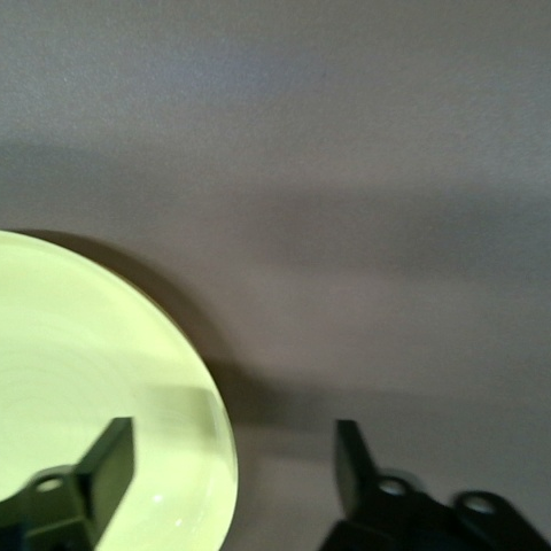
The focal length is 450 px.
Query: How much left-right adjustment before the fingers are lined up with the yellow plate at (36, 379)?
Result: Left 3.3 inches.
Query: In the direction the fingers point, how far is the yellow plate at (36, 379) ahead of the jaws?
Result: 0.8 inches.
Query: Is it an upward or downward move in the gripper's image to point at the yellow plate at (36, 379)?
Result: Up.
